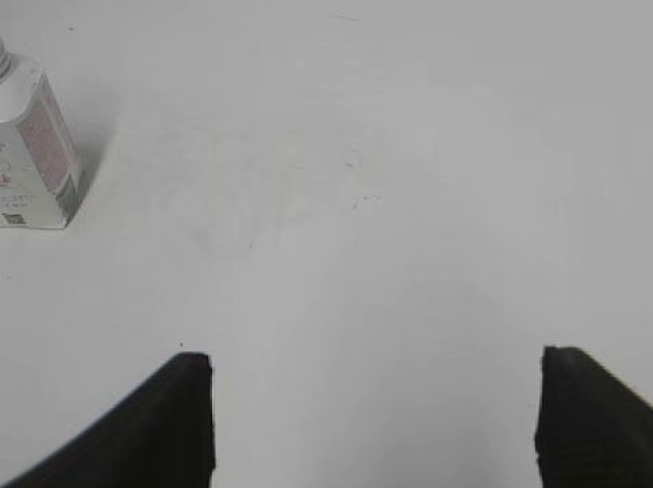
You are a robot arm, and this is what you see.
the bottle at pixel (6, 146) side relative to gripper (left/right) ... Left
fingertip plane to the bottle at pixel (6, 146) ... 10.6 in
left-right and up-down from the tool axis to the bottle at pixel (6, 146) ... Left 7.8 in; down 1.0 in
